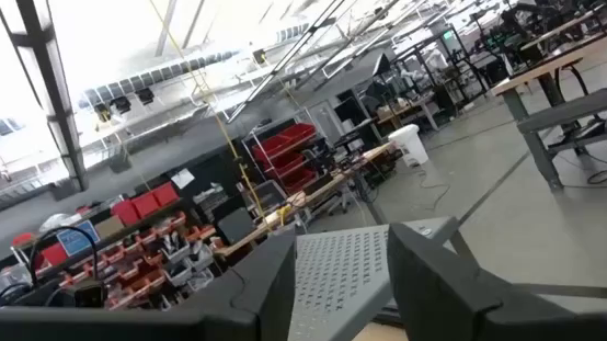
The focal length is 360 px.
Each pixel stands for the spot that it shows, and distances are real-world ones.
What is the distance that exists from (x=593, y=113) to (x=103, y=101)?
475.5 cm

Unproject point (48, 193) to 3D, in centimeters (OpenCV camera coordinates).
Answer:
(-317.9, 28.9, 437.5)

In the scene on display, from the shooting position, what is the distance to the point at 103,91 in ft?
13.553

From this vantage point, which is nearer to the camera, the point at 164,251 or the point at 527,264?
the point at 527,264

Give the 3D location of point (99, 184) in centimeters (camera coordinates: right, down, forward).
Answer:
(-264.1, 18.6, 454.6)

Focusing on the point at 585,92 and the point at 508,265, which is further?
the point at 585,92

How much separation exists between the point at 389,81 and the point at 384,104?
38.6cm

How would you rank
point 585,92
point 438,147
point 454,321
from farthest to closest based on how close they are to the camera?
point 438,147
point 585,92
point 454,321

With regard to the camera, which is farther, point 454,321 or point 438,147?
point 438,147

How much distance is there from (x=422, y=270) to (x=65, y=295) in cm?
66.6

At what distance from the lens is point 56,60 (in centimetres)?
224.9

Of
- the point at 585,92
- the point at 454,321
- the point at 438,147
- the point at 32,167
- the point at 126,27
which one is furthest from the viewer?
the point at 438,147

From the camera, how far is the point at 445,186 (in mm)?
3563

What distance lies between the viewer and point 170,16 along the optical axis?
3.803m

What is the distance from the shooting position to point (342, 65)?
18.020ft

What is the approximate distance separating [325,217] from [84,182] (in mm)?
3136

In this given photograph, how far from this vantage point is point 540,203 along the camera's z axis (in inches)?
92.21

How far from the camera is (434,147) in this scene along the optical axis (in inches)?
206.07

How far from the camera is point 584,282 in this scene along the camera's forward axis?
4.953 feet

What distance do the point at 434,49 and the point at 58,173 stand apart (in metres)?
5.634

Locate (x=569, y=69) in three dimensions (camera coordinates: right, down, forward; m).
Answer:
(1.980, -0.750, 2.622)

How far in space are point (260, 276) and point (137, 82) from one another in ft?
15.864

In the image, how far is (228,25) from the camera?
14.970 ft
